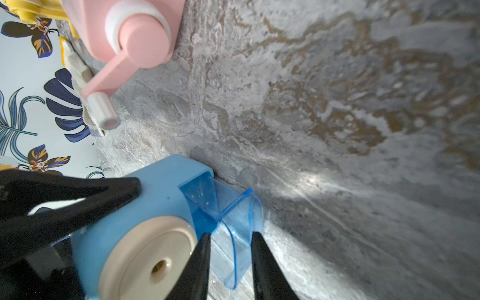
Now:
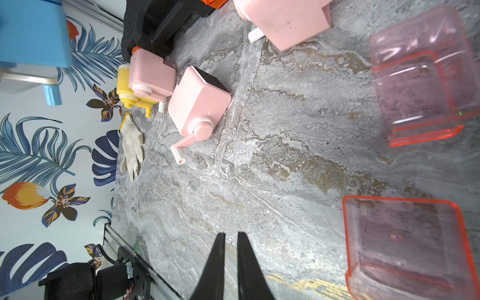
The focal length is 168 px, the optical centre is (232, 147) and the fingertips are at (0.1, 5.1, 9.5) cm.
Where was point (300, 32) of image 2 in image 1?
out of view
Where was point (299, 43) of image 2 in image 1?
out of view
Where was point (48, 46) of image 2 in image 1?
out of view
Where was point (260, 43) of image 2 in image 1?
out of view
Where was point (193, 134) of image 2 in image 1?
[123, 54]
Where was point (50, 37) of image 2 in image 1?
out of view
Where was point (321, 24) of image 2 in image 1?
out of view
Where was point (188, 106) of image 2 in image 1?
out of view
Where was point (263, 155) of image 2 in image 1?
[300, 88]
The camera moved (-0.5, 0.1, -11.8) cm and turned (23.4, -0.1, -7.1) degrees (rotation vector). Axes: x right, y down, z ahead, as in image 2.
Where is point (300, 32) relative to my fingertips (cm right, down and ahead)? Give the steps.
In image 1: out of view, so can't triangulate
Estimated depth ≈ 15.9 cm
Right of the camera ≈ 6.4 cm
Down from the camera ≈ -10.1 cm
Offset = (right, down, depth) - fingertips = (6.4, -10.1, 15.9) - (0.1, 5.1, 9.5) = (6.3, -15.2, 6.4) cm
Is that point where the fingertips would close? no
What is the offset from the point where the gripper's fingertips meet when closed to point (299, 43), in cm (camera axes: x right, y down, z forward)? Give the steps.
In image 1: out of view, so can't triangulate
Estimated depth ≈ 17.5 cm
Right of the camera ≈ 7.0 cm
Down from the camera ≈ -10.1 cm
Offset = (right, down, depth) - fingertips = (7.0, -10.1, 17.5) - (0.1, 5.1, 9.5) = (6.9, -15.2, 8.0) cm
Is that point where the fingertips would close? no
